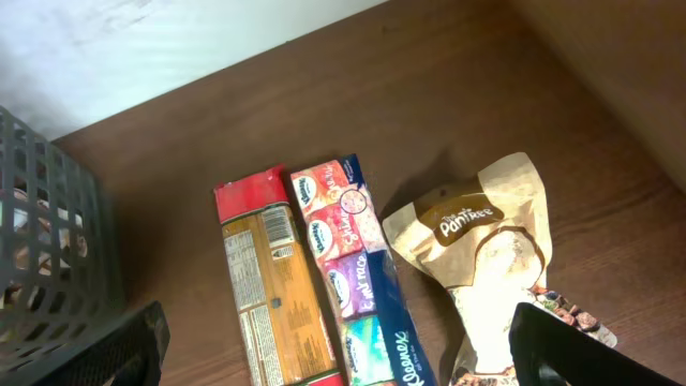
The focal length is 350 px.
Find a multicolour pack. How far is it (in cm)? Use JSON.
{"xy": [382, 347], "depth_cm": 28.3}
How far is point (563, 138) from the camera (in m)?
0.40
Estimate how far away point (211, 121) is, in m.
0.50
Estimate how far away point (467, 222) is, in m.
0.33
